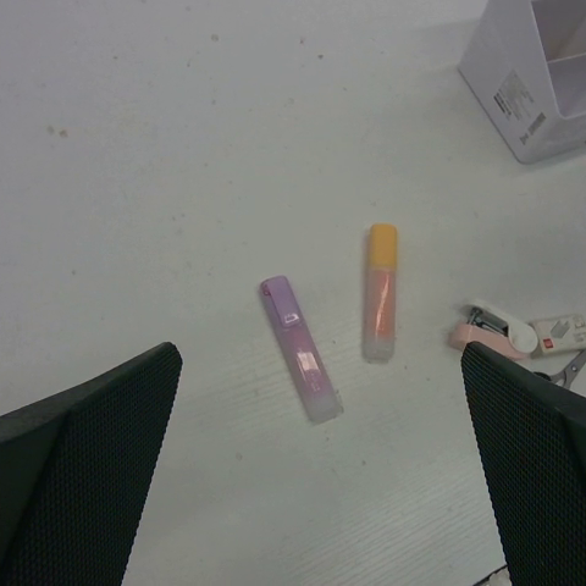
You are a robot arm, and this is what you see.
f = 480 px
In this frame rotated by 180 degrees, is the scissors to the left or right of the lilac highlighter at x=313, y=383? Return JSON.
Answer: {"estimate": "left"}
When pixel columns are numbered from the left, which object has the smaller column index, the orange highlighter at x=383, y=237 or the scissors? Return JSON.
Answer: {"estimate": "the orange highlighter"}
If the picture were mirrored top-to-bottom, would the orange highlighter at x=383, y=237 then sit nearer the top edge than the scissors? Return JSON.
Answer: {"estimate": "no"}
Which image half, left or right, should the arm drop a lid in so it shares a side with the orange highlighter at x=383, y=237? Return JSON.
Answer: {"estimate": "right"}
